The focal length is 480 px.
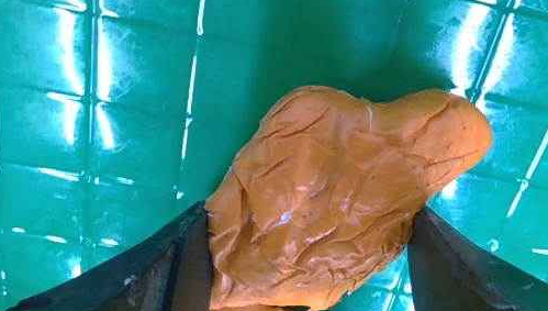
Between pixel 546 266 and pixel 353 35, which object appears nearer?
pixel 353 35

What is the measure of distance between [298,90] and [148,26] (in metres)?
0.04

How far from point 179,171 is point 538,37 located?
111 millimetres

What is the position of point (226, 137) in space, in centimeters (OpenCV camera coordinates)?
(-1.4, -0.5, 14.3)

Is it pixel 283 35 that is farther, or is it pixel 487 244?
pixel 487 244

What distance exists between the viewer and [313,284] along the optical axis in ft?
0.43

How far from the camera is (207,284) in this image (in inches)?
5.13

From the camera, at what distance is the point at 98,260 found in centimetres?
16.5

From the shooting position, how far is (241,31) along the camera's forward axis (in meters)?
0.13

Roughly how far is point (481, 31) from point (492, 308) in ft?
0.27

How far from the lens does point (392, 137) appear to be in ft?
0.39

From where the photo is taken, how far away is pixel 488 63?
129mm

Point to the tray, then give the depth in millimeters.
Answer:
(1, 57), 135 millimeters

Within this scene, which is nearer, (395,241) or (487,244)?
(395,241)

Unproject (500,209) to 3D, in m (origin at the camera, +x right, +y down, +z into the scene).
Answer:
(0.075, 0.018, 0.151)

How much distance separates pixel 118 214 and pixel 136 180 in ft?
0.05

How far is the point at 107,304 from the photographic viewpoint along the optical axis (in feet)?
0.24

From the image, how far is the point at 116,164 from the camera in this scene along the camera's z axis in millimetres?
148
